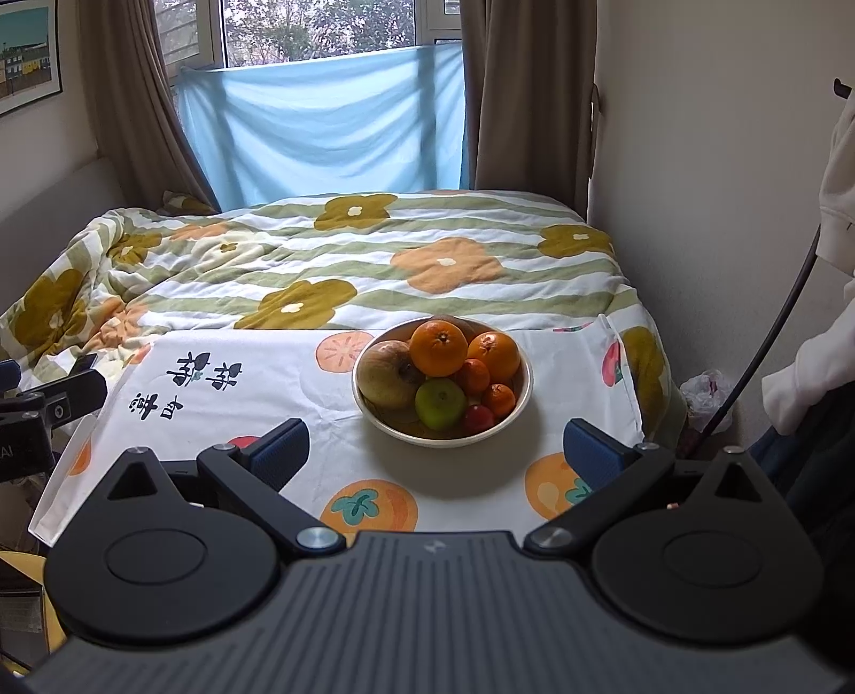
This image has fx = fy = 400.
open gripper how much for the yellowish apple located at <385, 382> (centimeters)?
approx. 5.9 cm

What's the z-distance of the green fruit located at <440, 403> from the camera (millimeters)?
approx. 387 mm

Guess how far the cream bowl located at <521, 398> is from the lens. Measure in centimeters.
approx. 40.8 cm

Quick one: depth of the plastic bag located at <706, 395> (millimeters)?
approx. 749 mm

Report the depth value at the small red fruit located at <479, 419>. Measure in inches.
approx. 15.2 in

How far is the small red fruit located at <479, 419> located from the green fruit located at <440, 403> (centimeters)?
approx. 4.2 cm

